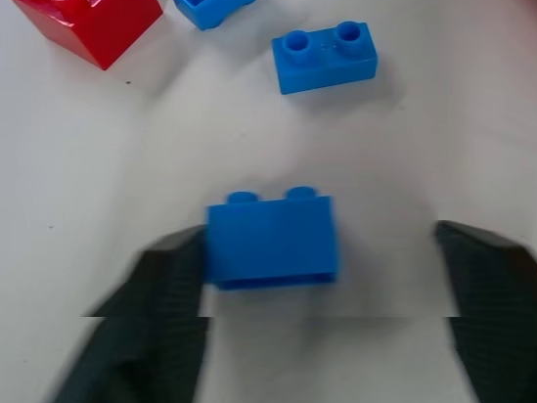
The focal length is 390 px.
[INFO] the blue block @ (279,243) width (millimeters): 31
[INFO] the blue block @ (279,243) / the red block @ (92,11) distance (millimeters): 96
